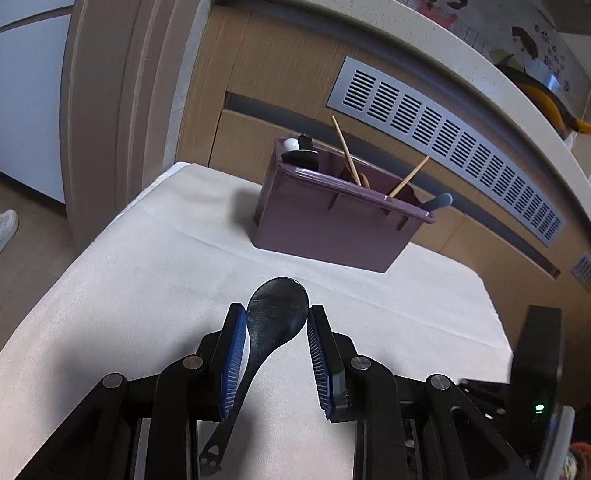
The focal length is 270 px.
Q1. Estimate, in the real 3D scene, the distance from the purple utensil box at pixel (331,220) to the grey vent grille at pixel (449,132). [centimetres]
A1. It comes to 25.0 cm.

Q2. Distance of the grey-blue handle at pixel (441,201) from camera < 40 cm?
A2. yes

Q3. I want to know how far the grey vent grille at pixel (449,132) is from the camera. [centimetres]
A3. 33.6 cm from the camera.

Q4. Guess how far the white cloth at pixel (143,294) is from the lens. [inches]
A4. Maybe 7.5 in.

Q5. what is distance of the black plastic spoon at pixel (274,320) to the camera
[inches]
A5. 5.0 in from the camera.

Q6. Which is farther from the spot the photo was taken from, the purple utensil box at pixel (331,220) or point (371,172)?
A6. I think point (371,172).

